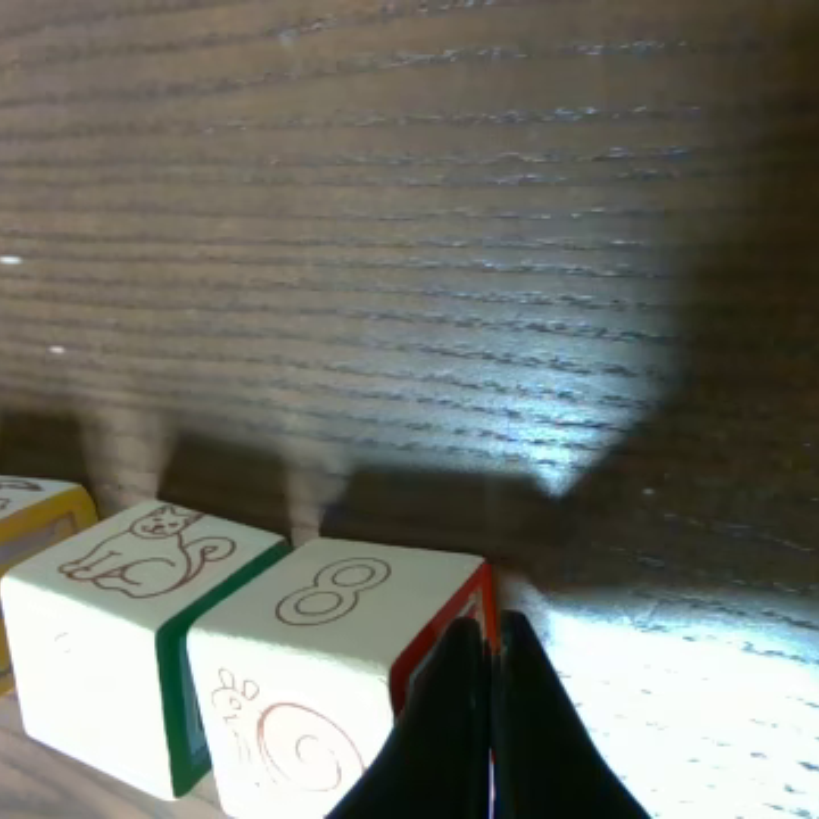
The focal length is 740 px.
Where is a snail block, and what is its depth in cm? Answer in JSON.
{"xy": [308, 649], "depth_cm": 9.0}
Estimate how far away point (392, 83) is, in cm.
9.4
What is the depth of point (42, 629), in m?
0.104
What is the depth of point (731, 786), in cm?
10.2
